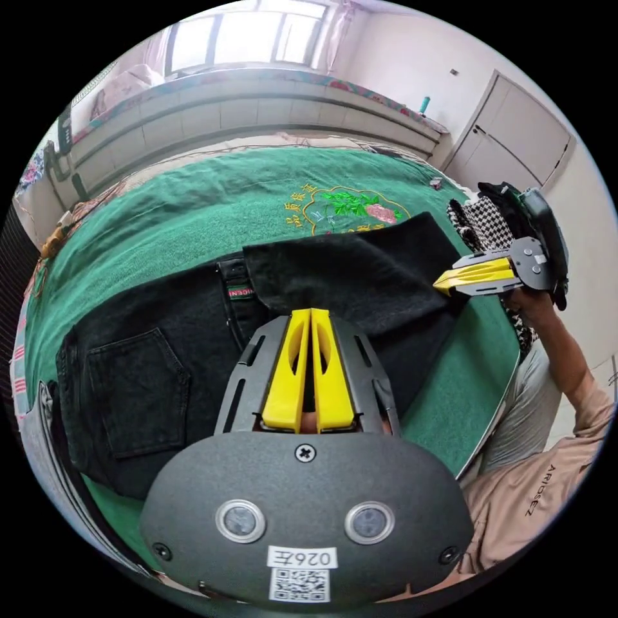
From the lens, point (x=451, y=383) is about 20.5 cm away.
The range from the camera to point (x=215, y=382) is 15.1 cm.
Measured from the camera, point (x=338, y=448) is 4.7 cm away.
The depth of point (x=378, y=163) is 43.8 cm.
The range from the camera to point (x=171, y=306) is 17.3 cm.
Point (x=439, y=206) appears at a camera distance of 42.0 cm.
